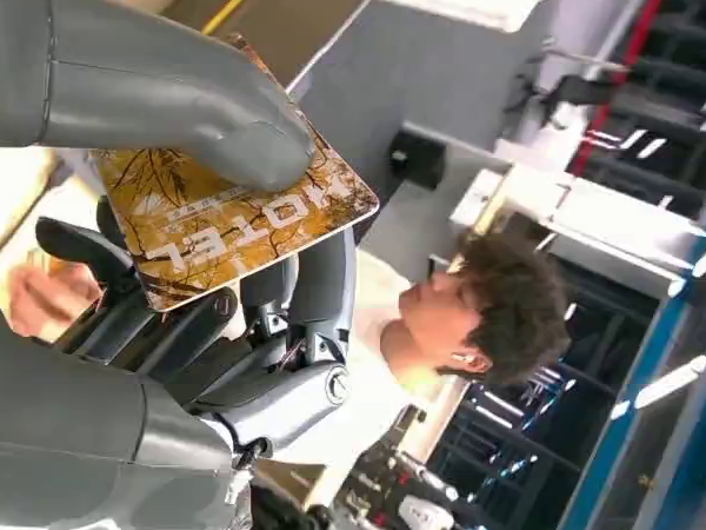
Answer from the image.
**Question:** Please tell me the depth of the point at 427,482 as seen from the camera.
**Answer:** 173.3 inches

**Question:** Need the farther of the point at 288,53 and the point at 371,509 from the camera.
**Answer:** the point at 371,509

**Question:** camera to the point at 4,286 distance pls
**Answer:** 18.6 inches

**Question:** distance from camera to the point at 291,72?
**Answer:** 13.4 inches

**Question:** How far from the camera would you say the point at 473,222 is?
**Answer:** 132.9 inches

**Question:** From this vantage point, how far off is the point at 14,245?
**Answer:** 18.3 inches

